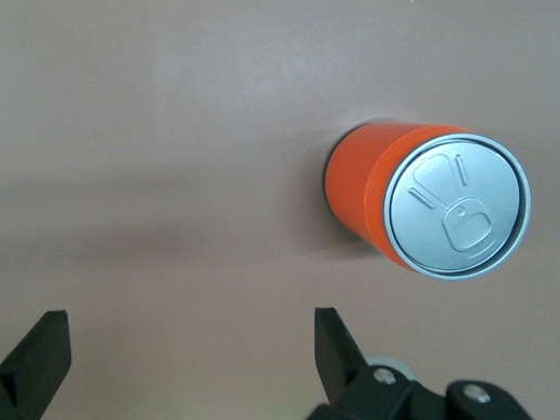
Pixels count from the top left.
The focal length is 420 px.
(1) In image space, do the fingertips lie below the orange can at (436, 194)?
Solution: Yes.
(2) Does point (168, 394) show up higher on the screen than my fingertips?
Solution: No.
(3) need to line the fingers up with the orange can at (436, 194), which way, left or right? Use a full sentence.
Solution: Relative to the gripper, the orange can at (436, 194) is on the right.
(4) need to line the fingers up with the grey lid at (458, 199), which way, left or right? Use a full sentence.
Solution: Relative to the gripper, the grey lid at (458, 199) is on the right.
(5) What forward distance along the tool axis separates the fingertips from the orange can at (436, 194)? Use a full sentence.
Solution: The orange can at (436, 194) lies ahead of the gripper tips, along the gripper axis, by 29.6 cm.
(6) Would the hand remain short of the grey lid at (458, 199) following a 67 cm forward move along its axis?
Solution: No
